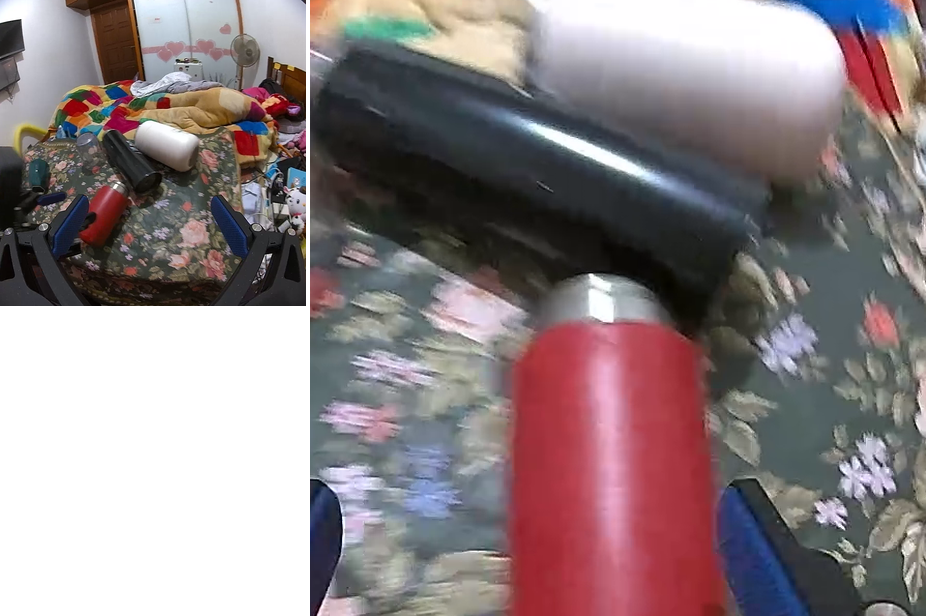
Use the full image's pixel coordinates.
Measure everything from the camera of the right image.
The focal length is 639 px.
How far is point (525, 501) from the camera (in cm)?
16.1
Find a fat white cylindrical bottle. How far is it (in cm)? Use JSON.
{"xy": [683, 74], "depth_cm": 24.1}
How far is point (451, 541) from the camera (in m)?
0.198
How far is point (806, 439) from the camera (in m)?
0.220
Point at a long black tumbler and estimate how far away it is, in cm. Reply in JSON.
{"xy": [529, 167], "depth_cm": 22.0}
